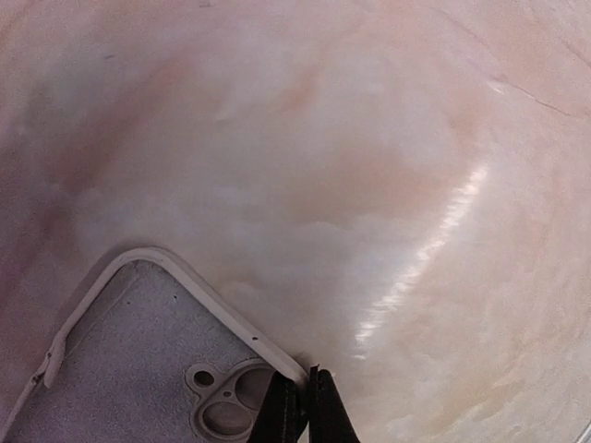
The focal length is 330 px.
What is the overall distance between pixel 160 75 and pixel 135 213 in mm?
44

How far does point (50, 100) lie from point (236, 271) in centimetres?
9.0

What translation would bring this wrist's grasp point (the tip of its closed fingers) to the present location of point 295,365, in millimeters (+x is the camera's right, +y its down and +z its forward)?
(-1, -7, 0)

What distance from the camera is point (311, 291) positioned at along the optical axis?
9.8 centimetres

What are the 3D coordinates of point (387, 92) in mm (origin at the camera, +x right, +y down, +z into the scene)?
(29, -42, 97)

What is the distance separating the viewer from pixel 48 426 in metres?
0.089

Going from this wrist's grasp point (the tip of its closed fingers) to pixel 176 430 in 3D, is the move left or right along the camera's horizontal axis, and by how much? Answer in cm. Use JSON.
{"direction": "left", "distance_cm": 4.3}

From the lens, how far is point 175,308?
0.093 metres

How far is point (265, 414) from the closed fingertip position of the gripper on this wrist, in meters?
0.029

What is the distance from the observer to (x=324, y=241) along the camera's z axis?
0.097m

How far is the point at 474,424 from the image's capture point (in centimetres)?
10.7

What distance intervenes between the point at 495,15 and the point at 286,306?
5.57 inches

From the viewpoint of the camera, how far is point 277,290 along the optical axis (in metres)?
0.097

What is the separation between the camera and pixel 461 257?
0.102m

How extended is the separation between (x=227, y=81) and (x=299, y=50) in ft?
0.082

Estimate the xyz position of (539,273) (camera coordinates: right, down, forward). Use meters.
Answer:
(0.099, 0.021, 0.106)

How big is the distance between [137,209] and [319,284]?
6.0cm

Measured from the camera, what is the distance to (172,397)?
0.093 metres

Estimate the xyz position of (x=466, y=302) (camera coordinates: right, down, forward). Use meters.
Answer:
(0.060, 0.028, 0.103)

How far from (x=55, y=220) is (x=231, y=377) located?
7.8 centimetres

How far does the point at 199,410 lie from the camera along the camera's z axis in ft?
0.308

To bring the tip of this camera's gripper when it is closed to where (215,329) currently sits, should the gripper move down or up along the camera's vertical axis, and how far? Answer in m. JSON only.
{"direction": "up", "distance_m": 0.018}
